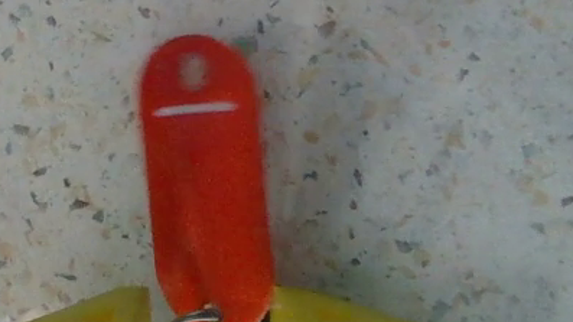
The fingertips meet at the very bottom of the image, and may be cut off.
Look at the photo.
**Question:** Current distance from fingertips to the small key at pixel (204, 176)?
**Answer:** ~2.5 cm

